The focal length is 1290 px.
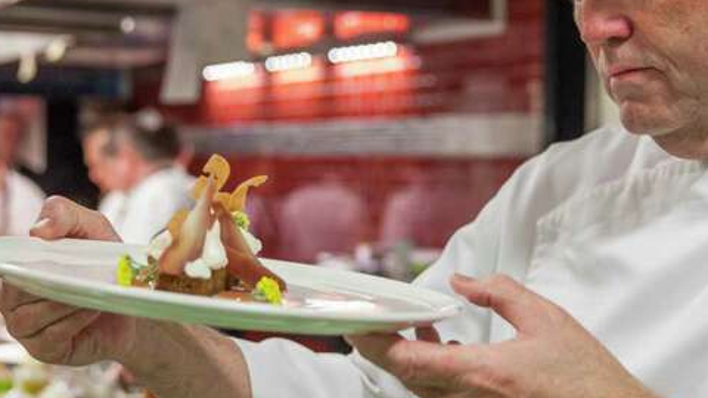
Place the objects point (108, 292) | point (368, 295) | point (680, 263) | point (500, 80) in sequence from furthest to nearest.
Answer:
point (500, 80)
point (680, 263)
point (368, 295)
point (108, 292)

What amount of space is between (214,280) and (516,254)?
448 millimetres

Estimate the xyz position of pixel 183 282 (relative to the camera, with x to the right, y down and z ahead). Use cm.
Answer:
(-15, 8, 117)

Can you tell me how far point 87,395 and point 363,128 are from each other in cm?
300

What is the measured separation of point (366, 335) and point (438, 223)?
437cm

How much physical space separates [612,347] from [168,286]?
0.48 metres

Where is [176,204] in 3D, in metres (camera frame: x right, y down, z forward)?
(-0.69, 0.02, 5.01)

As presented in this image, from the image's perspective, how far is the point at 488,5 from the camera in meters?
5.17

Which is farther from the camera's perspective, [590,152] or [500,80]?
[500,80]

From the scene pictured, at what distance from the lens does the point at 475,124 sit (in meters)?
5.17

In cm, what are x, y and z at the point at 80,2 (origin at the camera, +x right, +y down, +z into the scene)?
(-78, -56, 365)

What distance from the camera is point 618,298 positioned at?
1349 millimetres

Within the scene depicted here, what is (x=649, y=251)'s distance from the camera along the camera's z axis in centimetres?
135

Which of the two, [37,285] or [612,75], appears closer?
[37,285]

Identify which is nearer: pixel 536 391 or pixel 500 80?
pixel 536 391

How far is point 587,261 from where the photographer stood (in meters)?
1.41

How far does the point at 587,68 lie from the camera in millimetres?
4287

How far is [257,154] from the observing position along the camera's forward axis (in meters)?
7.15

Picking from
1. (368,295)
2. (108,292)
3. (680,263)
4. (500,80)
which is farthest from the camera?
(500,80)

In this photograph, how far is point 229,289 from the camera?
120 centimetres

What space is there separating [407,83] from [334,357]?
4.33 meters

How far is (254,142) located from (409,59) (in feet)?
5.73

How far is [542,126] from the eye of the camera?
4654mm
